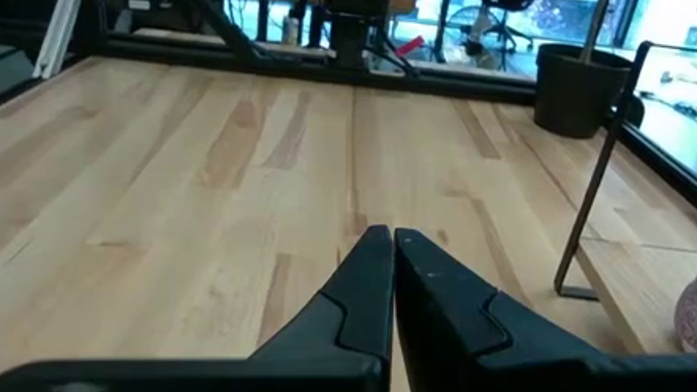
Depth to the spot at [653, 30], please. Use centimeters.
Around 455.9 centimeters.
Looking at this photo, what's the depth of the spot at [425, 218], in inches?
Around 17.3 inches.
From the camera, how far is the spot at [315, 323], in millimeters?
Around 67 millimeters.
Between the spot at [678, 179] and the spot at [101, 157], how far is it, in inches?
Around 23.4 inches.
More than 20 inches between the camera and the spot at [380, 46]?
Yes.
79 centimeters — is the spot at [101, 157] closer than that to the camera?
Yes.
